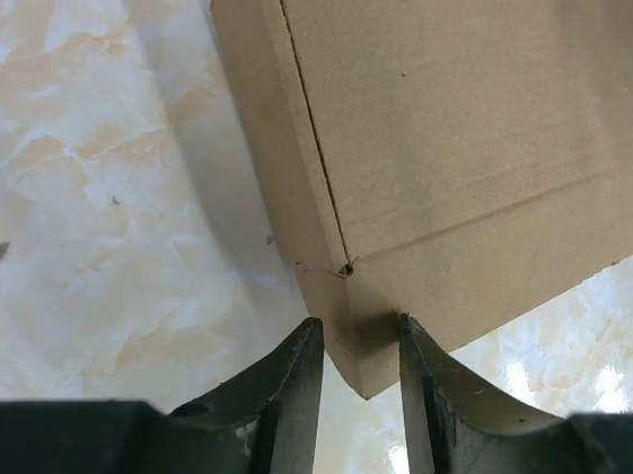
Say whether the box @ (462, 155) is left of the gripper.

No

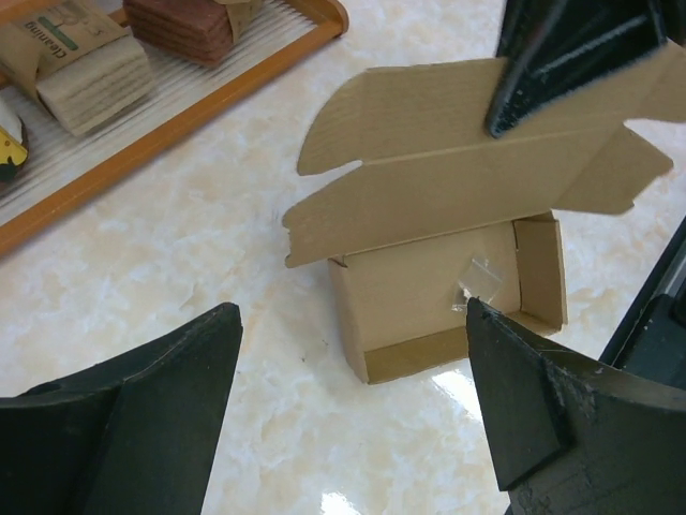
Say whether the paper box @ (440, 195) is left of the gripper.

No

